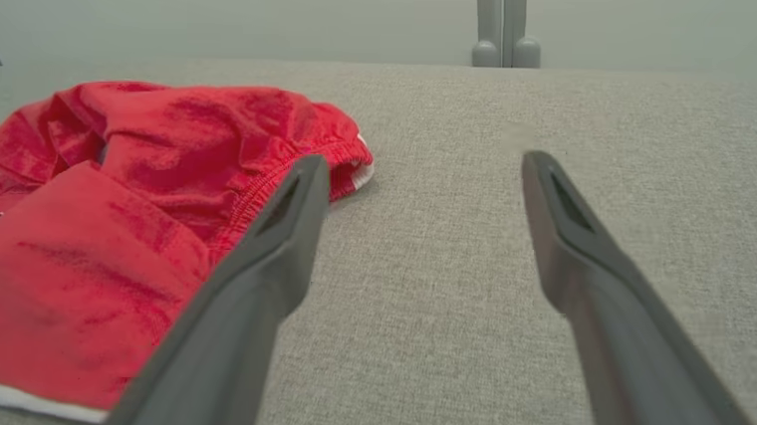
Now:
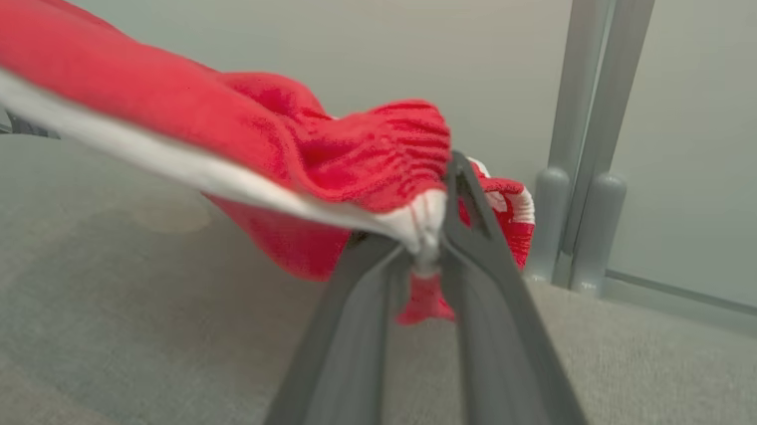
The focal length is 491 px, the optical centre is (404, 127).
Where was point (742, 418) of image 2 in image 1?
[611, 84]
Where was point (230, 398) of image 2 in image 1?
hidden
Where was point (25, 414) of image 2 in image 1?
hidden
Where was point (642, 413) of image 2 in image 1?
[550, 89]
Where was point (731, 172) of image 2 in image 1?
[611, 14]
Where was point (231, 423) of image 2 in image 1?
hidden
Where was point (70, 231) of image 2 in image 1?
hidden
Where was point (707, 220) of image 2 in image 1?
[602, 57]
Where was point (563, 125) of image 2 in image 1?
[485, 1]
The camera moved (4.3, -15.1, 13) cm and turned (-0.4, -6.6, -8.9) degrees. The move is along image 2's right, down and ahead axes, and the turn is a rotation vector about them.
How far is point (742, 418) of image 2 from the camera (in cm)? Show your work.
Match in image 1: (611, 84)
Lens distortion: too large to triangulate
Depth by eye ≈ 23.4 cm
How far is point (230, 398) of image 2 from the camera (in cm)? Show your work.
Match in image 1: hidden, so can't triangulate
Depth by eye ≈ 24.3 cm
